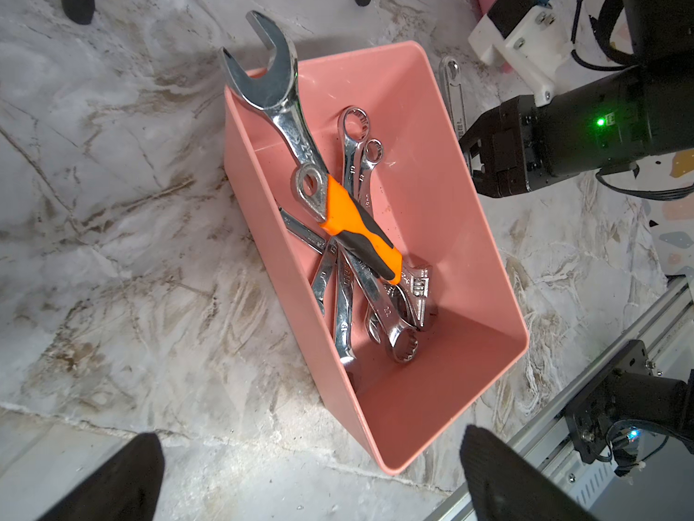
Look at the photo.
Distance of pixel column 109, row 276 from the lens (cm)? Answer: 18.8 centimetres or so.
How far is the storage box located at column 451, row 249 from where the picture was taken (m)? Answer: Looks like 0.277 metres.
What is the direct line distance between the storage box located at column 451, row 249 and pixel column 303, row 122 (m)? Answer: Around 0.163 metres, point to point.
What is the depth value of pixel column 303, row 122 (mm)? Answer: 177 millimetres or so.
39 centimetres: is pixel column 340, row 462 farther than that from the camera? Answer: No.
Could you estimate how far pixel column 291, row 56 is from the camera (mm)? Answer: I'd estimate 168 millimetres.
